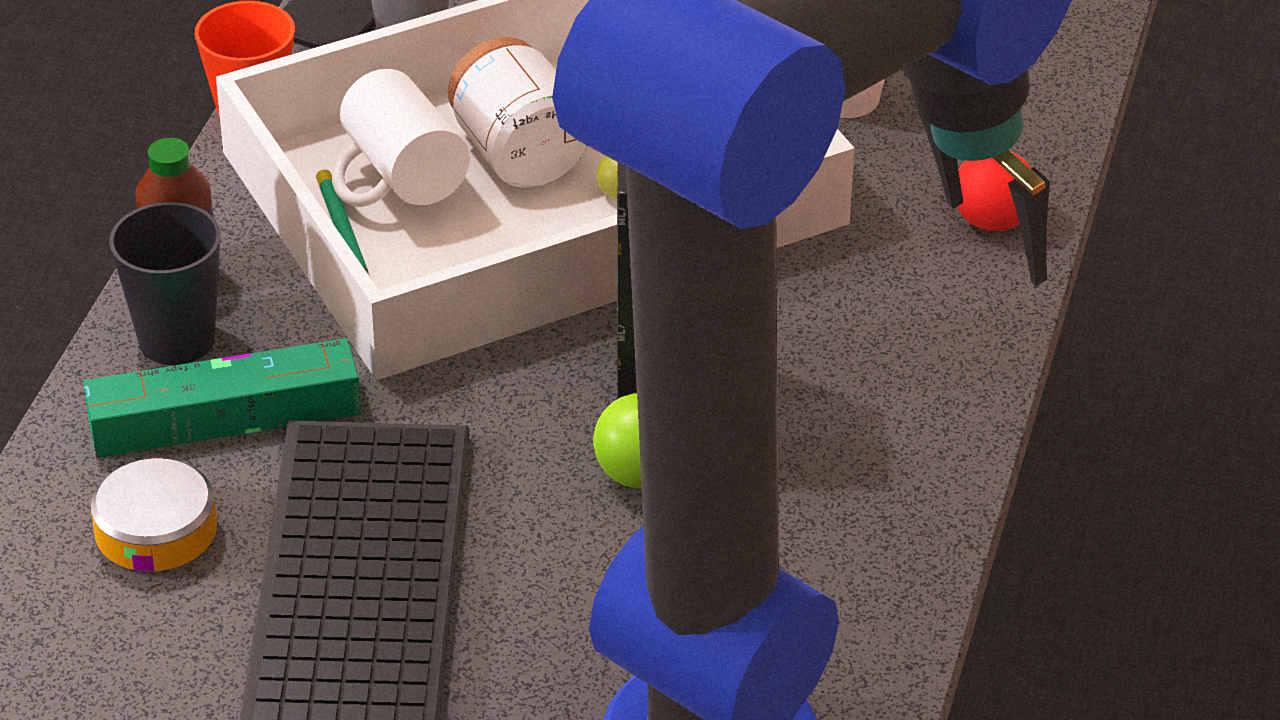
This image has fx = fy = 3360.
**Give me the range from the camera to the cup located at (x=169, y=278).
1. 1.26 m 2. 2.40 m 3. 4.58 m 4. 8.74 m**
2

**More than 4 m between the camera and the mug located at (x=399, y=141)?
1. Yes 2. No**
2

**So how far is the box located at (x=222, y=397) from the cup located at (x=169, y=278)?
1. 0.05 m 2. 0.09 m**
2

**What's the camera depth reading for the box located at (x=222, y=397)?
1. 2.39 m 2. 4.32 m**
1

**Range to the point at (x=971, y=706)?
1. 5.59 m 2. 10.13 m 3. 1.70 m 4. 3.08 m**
4

